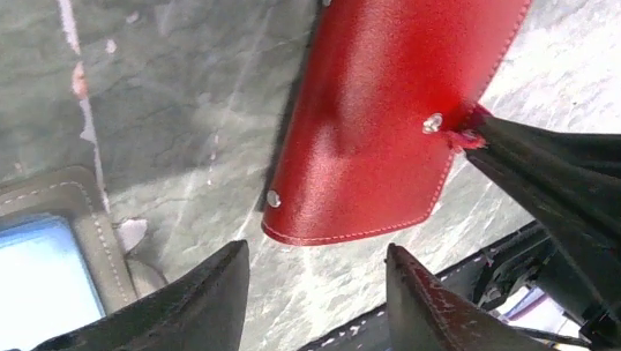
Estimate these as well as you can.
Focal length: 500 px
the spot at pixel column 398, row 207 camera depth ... 20.1 centimeters
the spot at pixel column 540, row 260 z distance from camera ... 43.1 centimeters
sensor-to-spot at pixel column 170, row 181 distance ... 16.4 centimeters
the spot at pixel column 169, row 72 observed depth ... 14.2 centimeters
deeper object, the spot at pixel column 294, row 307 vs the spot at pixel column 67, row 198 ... The spot at pixel column 294, row 307
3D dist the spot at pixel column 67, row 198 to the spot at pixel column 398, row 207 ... 12.0 centimeters
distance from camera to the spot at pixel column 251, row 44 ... 15.2 centimeters
